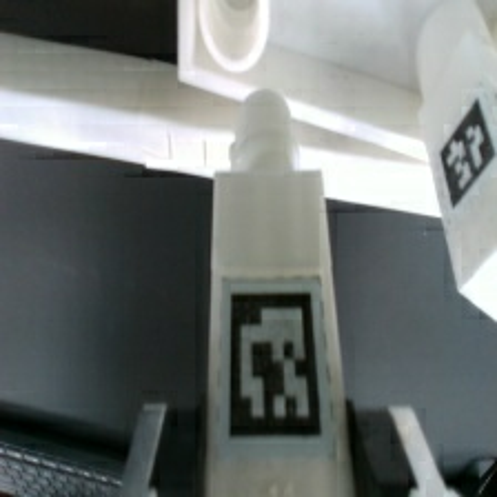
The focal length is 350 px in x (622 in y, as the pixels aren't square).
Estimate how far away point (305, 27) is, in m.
0.193
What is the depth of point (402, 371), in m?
0.333
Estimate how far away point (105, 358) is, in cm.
35.8
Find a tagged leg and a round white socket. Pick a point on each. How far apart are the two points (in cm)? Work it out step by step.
Tagged leg: at (462, 145), depth ≈ 16.0 cm
Round white socket: at (227, 32), depth ≈ 17.8 cm
Gap in the image plane ≈ 11.4 cm
Depth gap = 17.8 - 16.0 = 1.8 cm
Straight-line distance = sqrt(gap in the image plane^2 + depth gap^2) = sqrt(11.4^2 + 1.8^2) = 11.5 cm
